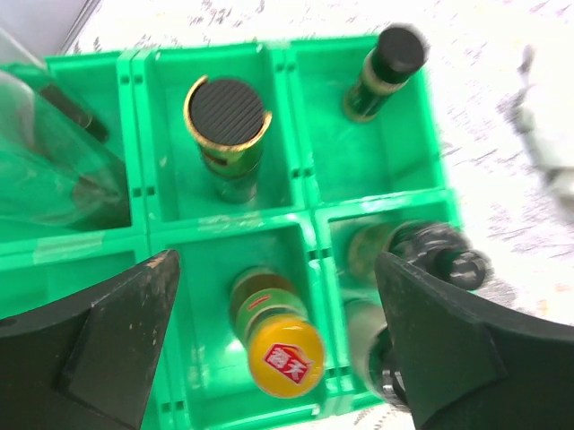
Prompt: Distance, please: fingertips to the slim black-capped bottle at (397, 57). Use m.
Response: 0.203 meters in a straight line.

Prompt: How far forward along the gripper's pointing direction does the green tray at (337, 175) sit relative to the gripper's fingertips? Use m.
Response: The green tray at (337, 175) is 0.182 meters ahead.

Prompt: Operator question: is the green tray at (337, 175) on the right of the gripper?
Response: Yes.

